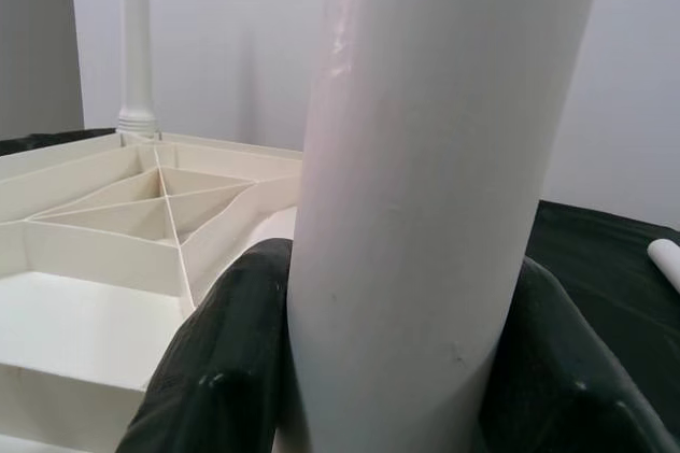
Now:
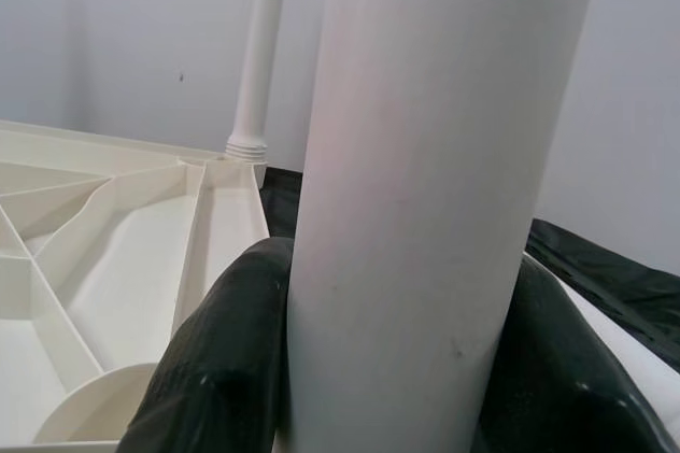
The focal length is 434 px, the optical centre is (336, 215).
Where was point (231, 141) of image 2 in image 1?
hidden
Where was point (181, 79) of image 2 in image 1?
hidden
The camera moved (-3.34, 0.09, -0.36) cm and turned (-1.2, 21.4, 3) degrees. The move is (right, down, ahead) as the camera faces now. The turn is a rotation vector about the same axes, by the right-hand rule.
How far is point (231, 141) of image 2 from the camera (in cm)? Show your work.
In image 1: hidden, so can't triangulate
Depth by eye ≈ 52.0 cm
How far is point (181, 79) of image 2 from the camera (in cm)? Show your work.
In image 1: hidden, so can't triangulate
Depth by eye ≈ 59.8 cm
